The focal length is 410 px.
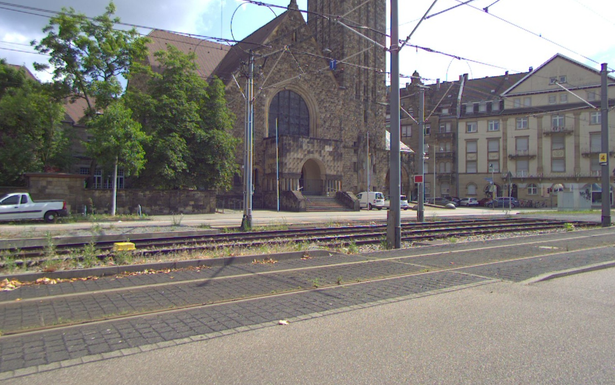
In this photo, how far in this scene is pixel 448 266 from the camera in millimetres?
7840

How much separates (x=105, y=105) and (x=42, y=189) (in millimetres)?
6832

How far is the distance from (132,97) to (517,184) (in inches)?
2604

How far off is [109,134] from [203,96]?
11115 mm

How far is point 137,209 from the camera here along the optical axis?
90.2 ft

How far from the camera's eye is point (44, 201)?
20671 millimetres

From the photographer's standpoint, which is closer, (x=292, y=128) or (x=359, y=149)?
(x=292, y=128)

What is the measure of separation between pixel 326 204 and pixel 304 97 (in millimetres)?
12926

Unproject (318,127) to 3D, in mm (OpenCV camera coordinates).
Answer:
(1190, -6941, 45513)

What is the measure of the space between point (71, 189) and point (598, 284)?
2669 centimetres

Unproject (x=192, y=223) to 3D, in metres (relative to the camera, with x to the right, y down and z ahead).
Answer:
(-4.72, 1.22, 16.55)

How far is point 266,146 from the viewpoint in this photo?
132ft

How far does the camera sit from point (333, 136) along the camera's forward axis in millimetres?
46863

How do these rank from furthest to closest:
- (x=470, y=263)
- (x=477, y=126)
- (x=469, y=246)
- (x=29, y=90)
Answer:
1. (x=477, y=126)
2. (x=29, y=90)
3. (x=469, y=246)
4. (x=470, y=263)

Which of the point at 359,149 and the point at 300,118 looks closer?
the point at 300,118

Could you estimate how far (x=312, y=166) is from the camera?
44.2 meters

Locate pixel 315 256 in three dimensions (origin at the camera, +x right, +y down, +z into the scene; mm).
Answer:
(156, 1274, 8623)

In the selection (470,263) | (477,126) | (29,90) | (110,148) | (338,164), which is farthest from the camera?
(477,126)

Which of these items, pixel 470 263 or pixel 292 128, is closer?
pixel 470 263

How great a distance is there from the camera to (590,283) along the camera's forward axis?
675cm

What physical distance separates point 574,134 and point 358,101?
4216 cm

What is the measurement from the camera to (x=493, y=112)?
7511cm

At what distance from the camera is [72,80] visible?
25987 millimetres
